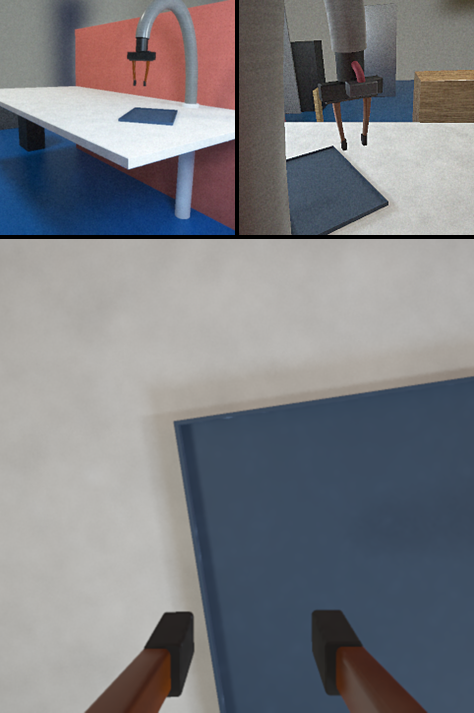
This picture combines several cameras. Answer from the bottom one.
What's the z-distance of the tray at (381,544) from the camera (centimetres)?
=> 25.9 centimeters
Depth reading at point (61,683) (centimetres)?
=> 27.8 centimeters
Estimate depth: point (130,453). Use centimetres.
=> 26.4 centimeters
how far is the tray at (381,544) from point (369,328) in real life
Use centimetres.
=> 13.1 centimeters
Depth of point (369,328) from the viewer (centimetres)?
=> 25.3 centimeters
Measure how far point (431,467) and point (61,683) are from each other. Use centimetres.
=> 26.9 centimeters
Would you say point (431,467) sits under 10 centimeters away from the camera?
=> No
